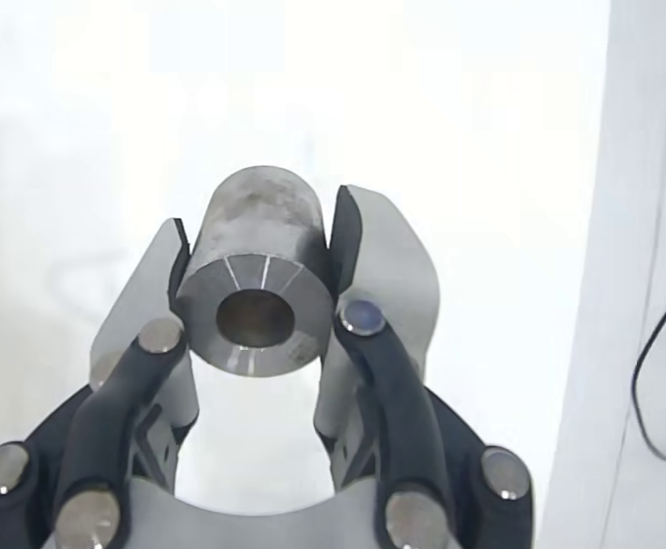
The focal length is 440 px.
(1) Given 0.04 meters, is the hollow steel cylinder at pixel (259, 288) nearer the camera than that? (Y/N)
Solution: N
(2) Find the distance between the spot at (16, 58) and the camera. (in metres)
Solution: 0.207 meters
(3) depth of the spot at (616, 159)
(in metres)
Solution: 0.850 meters
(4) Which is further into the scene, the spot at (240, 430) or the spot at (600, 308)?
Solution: the spot at (600, 308)
